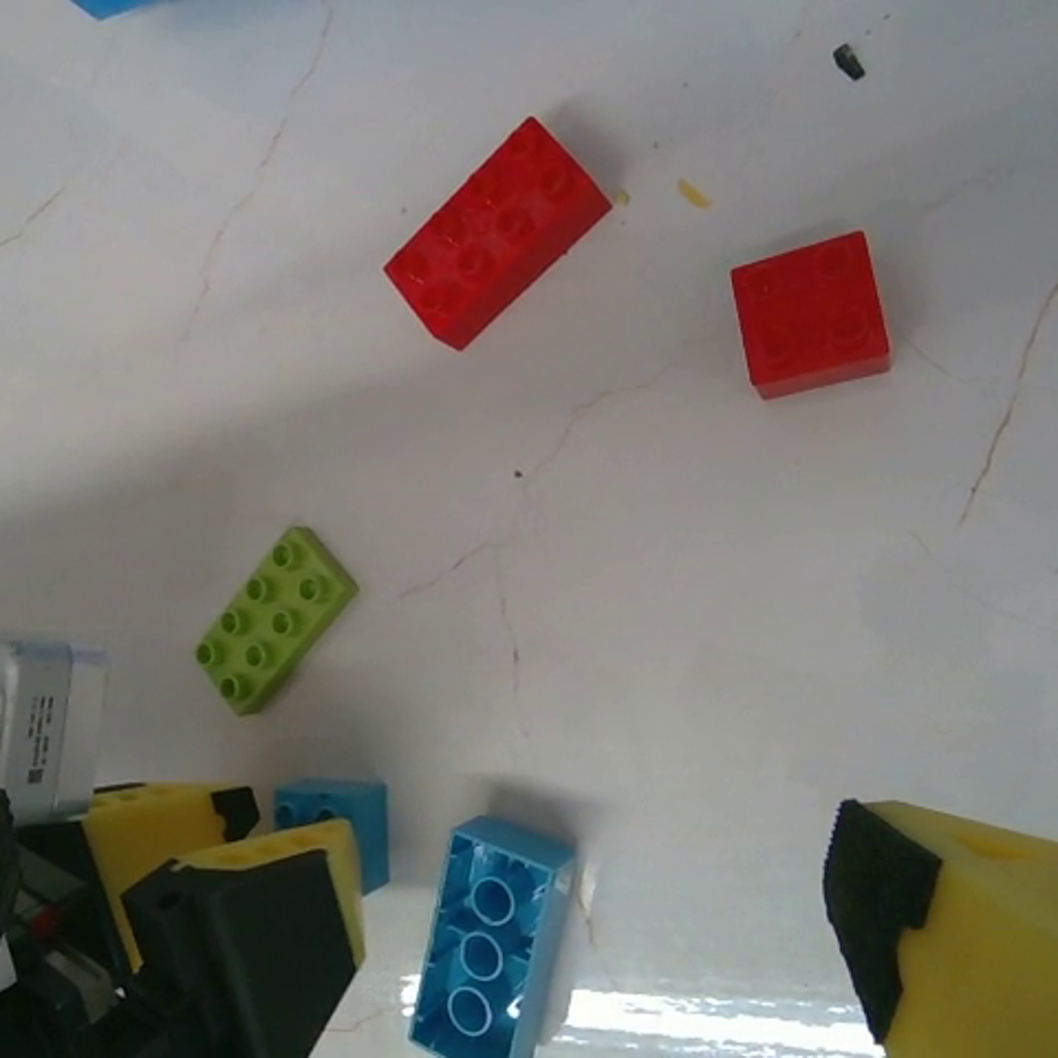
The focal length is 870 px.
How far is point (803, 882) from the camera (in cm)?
21.9
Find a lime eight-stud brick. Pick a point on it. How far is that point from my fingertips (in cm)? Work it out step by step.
Where the fingertips would meet: at (422, 838), depth: about 9.4 cm
Lime eight-stud brick: at (298, 589), depth: about 29.0 cm
Ahead = object depth - fingertip depth = 29.0 - 9.4 = 19.6 cm
Right of the fingertips: about -3.9 cm
Down from the fingertips: about -1.3 cm
Total distance = sqrt(ahead^2 + right^2 + down^2) = sqrt(19.6^2 + (-3.9)^2 + (-1.3)^2) = 20.0 cm
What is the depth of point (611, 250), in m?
0.257
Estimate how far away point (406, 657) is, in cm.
28.1
